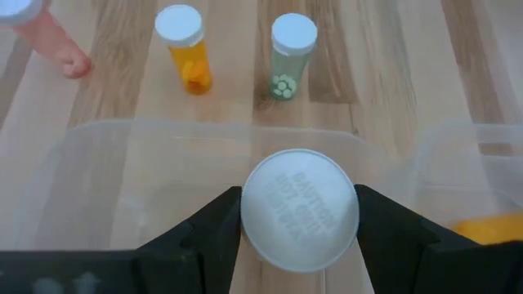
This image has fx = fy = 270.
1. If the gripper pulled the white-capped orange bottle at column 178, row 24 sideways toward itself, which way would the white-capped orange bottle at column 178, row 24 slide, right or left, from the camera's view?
Right
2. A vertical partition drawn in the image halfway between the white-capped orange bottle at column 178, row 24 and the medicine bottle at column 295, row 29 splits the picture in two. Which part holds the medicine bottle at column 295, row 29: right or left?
Right
